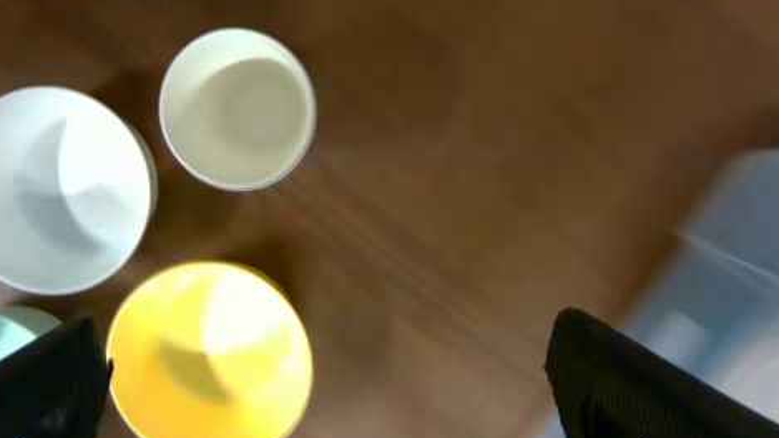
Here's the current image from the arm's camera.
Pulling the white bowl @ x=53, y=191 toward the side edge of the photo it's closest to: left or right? Left
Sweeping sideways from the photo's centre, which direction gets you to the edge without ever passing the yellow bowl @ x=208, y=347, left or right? Right
